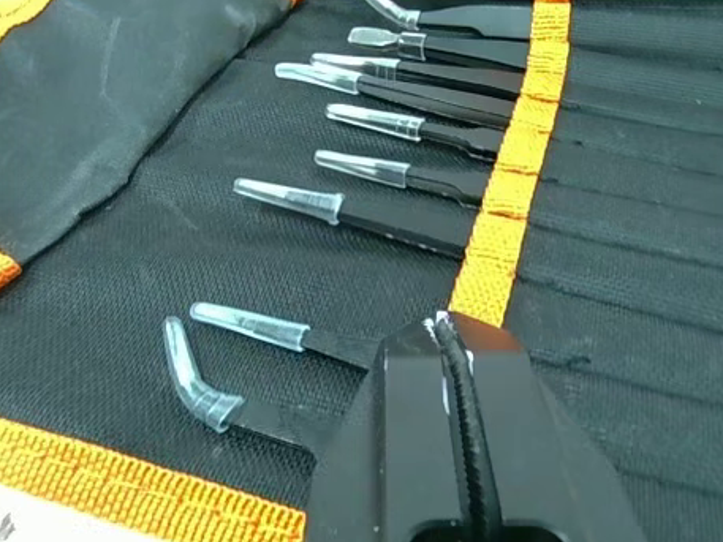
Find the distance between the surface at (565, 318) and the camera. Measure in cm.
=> Roughly 11.3 centimeters
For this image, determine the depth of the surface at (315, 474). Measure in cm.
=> Roughly 6.5 centimeters
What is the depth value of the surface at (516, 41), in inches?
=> Roughly 6.9 inches
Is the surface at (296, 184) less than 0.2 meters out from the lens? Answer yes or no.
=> Yes
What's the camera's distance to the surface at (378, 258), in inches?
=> Roughly 5.1 inches
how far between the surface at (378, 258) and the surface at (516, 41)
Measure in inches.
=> Roughly 3.5 inches
